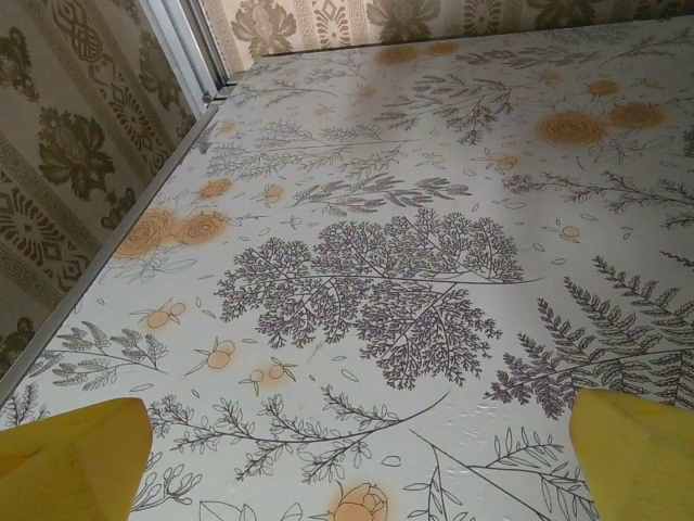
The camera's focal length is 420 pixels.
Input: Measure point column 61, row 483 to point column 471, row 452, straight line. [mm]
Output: Approx. 127mm
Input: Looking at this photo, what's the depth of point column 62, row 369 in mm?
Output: Approx. 208mm
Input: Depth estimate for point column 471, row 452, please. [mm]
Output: Approx. 152mm
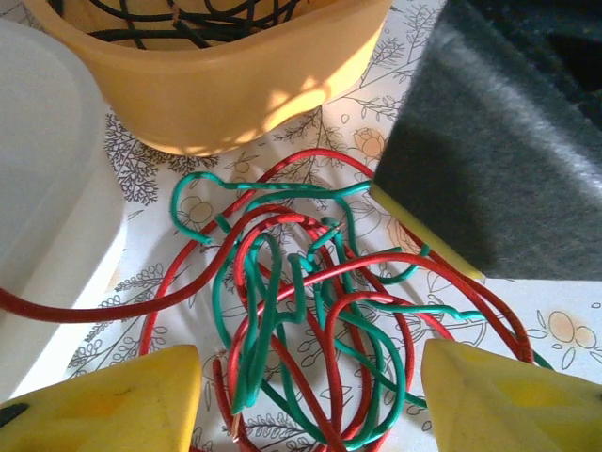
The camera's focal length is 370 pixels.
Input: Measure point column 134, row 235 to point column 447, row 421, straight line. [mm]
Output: Approx. 133mm
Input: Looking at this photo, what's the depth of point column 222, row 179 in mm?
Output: Approx. 171mm
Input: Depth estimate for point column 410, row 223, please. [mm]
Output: Approx. 83mm
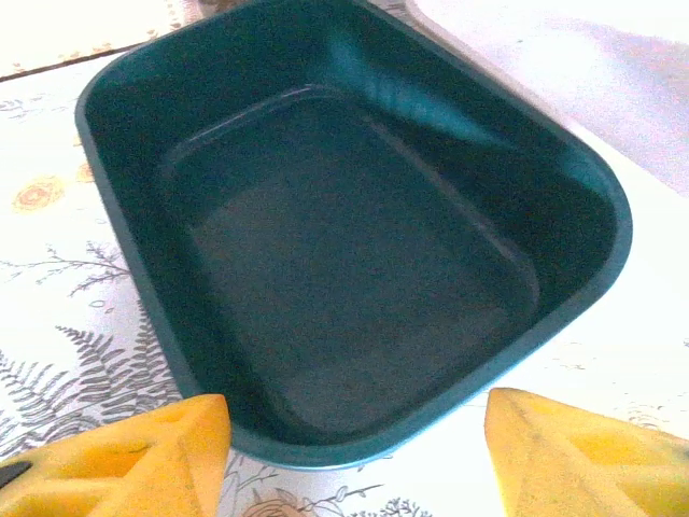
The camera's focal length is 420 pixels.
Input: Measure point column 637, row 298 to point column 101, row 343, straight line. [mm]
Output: Approx. 255mm
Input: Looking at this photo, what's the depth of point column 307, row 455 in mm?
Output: Approx. 106mm
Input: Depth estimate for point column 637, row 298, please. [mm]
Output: Approx. 189mm
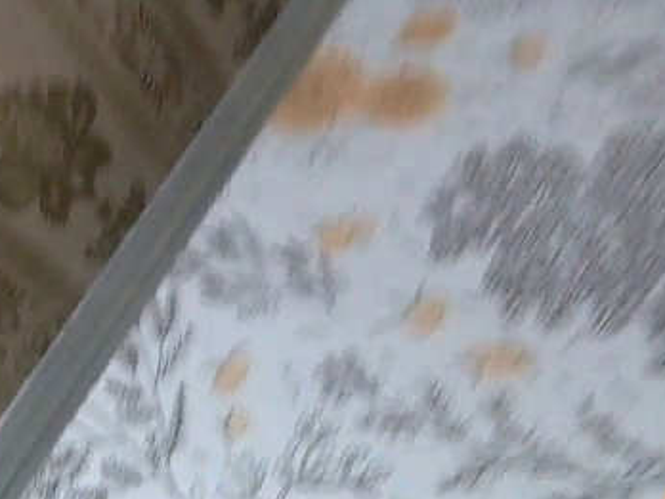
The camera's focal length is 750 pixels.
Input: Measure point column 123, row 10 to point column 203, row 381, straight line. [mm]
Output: Approx. 183mm
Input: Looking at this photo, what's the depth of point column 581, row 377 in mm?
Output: Approx. 221mm
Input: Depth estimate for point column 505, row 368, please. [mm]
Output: Approx. 229mm
